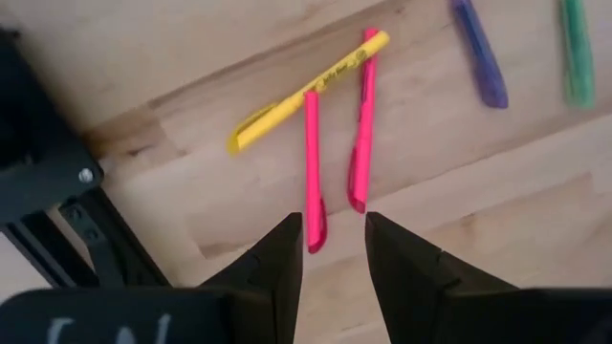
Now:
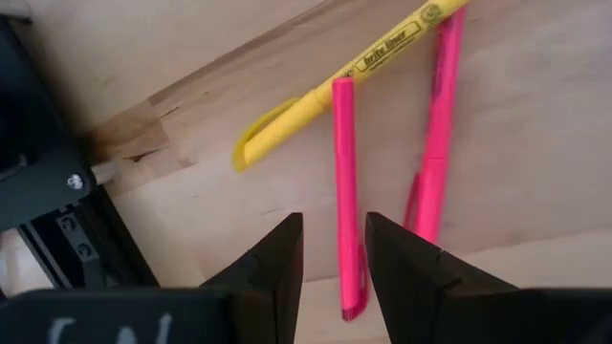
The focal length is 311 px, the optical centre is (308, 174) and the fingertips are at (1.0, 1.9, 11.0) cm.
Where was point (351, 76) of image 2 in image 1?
[315, 90]
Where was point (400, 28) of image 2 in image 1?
[344, 62]
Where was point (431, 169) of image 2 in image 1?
[363, 146]
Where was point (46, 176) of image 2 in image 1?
[52, 172]
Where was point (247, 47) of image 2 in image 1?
[236, 65]
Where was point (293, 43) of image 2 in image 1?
[271, 65]
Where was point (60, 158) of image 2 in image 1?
[67, 155]
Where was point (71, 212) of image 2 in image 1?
[77, 202]
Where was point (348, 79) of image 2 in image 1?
[314, 92]
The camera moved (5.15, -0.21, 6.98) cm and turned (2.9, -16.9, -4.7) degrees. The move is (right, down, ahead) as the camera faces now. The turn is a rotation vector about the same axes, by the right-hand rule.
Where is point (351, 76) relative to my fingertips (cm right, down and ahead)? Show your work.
Same point in image 1: (315, 90)
Lens distortion: small
Corrected for the turn = (315, 90) rotated by (-2.9, 16.9, 4.7) degrees = (416, 107)
Disparity in x = 416 - 351 = 65 px
Pixels from centre = 416 - 308 = 108 px
Depth = (focal length · move right - pixels from centre · move ahead) / disparity = (311 · 5.15 - 108 · 6.98) / 65 = (1601.65 - 753.84) / 65 = 847.81 / 65 = 13.0 cm
Right of the camera = (x - centre x) · depth / focal length = (351 - 308) · 13.0 / 311 = 1.8 cm
Down from the camera = (y - centre y) · depth / focal length = (76 - 174) · 13.0 / 311 = -4.1 cm
Offset = (right, down, depth) - fingertips = (1.8, -4.1, 13.0) - (1.0, 1.9, 11.0) = (0.8, -6.0, 2.0) cm
Between the fingers? no
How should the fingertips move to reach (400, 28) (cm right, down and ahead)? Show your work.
Same point in image 1: (344, 62)
Lens distortion: small
Corrected for the turn = (344, 62) rotated by (-2.9, 16.9, 4.7) degrees = (451, 78)
Disparity in x = 451 - 400 = 51 px
Pixels from centre = 451 - 308 = 143 px
Depth = (focal length · move right - pixels from centre · move ahead) / disparity = (311 · 5.15 - 143 · 6.98) / 51 = (1601.65 - 998.14) / 51 = 603.51 / 51 = 11.8 cm
Right of the camera = (x - centre x) · depth / focal length = (400 - 308) · 11.8 / 311 = 3.5 cm
Down from the camera = (y - centre y) · depth / focal length = (28 - 174) · 11.8 / 311 = -5.5 cm
Offset = (right, down, depth) - fingertips = (3.5, -5.5, 11.8) - (1.0, 1.9, 11.0) = (2.5, -7.4, 0.8) cm
Between the fingers? no
